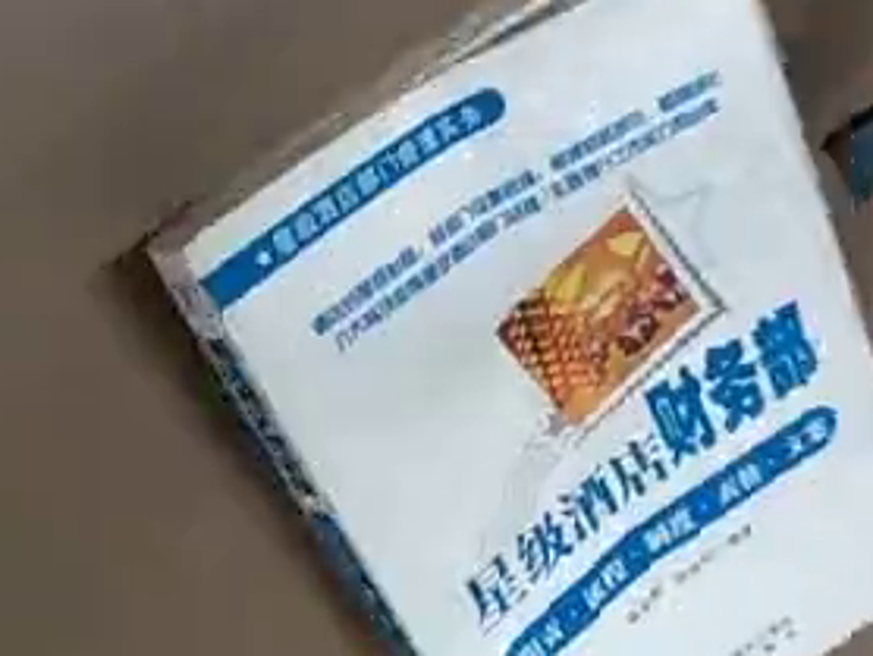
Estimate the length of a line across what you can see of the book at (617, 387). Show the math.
Physical size: about 17.2 cm
Opposite edges: (340, 573), (836, 242)
Apparent size = sqrt((836 - 340)^2 + (573 - 242)^2) = 596 px
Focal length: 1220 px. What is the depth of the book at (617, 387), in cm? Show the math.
Depth = focal length * physical size / apparent size = 1220 * 17.2 / 596 = 35.2 cm
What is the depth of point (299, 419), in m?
0.289
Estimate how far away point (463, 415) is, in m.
0.320
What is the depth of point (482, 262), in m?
0.317
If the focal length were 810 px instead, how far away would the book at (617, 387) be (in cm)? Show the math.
Depth = focal length * physical size / apparent size = 810 * 17.2 / 596 = 23.4 cm
